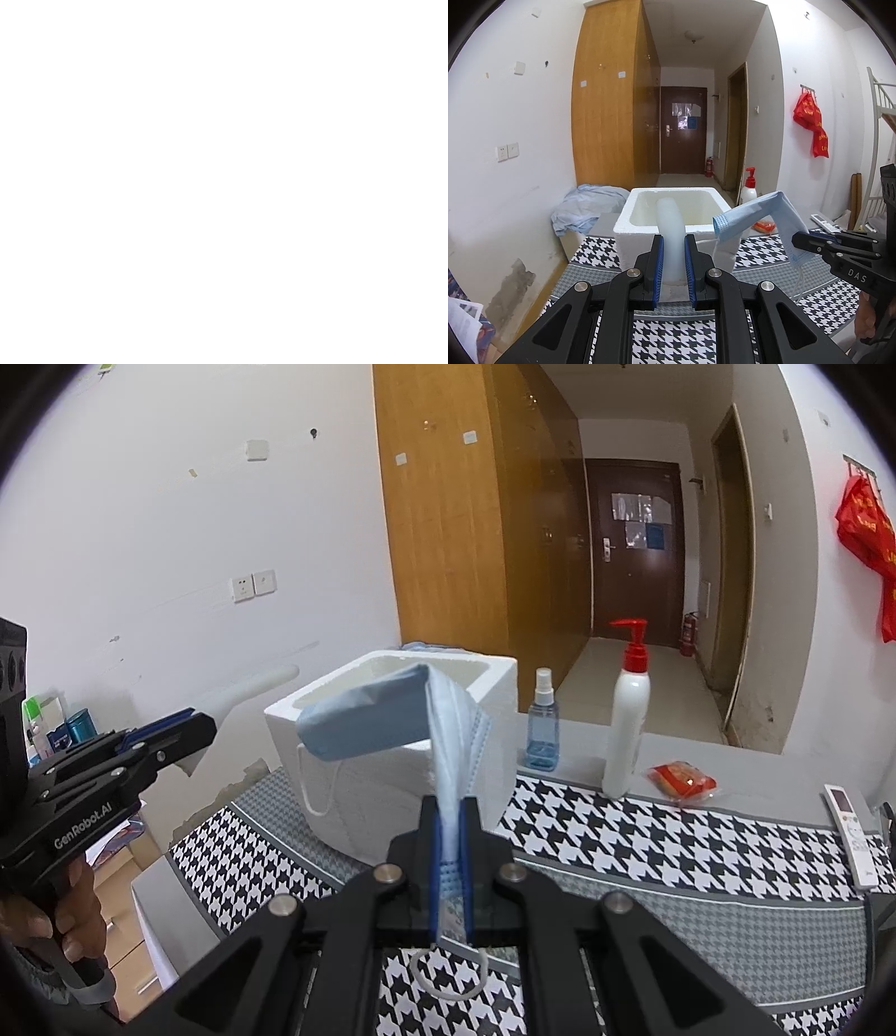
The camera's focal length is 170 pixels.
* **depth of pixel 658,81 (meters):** 2.9
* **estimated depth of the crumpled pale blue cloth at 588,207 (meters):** 1.2
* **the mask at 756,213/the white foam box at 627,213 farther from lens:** white foam box
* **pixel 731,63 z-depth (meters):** 2.1
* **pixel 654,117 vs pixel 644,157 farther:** pixel 654,117
